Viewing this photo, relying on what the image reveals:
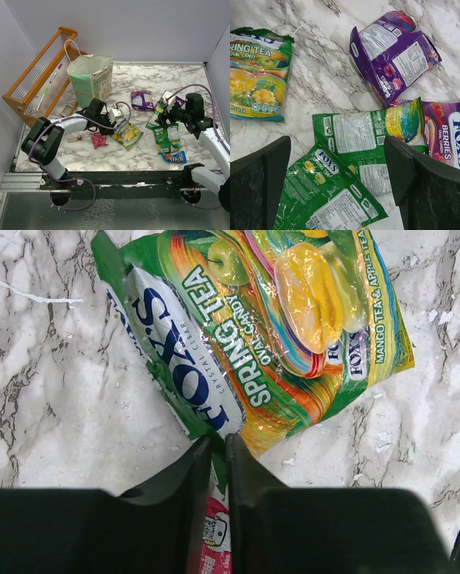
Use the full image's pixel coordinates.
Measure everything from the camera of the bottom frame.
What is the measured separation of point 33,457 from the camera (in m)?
0.15

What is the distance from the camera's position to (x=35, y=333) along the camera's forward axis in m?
0.14

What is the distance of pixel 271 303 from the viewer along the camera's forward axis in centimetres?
12.7

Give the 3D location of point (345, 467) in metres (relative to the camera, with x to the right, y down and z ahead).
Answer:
(0.074, 0.041, 0.184)

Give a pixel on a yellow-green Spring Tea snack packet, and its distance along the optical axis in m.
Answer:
(287, 323), 0.129 m

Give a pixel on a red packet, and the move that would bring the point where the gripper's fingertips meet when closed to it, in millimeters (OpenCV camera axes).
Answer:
(214, 545), offset (-3, 59, 6)

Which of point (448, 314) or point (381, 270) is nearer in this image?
point (381, 270)

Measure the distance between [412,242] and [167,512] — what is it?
8.67 inches

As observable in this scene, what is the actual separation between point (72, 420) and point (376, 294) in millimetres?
171

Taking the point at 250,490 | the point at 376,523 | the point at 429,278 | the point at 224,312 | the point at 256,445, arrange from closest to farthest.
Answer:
the point at 376,523 → the point at 250,490 → the point at 224,312 → the point at 256,445 → the point at 429,278

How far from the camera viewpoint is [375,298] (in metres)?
0.14

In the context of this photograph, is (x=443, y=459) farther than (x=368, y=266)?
Yes

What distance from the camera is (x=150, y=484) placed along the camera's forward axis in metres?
0.08

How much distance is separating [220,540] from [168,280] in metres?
0.14

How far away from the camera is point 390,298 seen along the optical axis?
14.5 centimetres

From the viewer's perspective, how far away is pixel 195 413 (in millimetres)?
132

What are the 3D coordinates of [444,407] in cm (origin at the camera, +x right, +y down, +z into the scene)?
(14.9, 0.1, 19.6)

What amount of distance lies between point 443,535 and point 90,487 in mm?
245

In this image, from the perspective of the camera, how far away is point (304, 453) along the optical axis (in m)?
0.18
